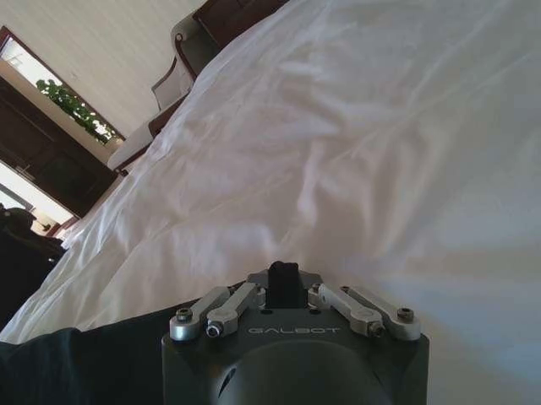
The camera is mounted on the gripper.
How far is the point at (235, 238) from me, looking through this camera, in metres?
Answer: 0.319 m, roughly.
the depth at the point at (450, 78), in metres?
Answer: The point at (450, 78) sits about 0.295 m away.
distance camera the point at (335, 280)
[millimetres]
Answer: 213 mm, roughly.
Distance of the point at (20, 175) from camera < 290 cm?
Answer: no
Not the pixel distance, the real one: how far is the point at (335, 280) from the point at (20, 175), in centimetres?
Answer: Approximately 513.5 cm.
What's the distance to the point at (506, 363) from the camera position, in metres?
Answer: Its depth is about 0.126 m.
